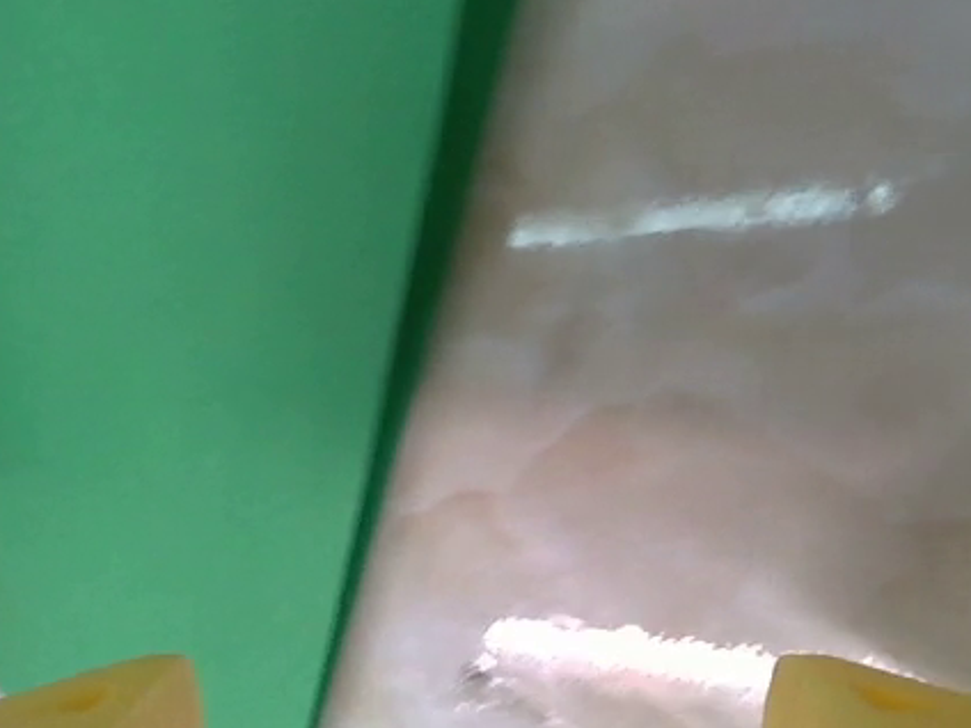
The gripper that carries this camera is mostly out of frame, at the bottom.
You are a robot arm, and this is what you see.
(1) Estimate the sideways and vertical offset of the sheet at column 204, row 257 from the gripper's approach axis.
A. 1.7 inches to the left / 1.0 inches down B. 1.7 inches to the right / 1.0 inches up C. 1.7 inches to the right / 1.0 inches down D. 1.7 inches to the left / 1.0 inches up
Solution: D
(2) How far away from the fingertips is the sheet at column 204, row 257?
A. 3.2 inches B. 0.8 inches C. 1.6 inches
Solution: A
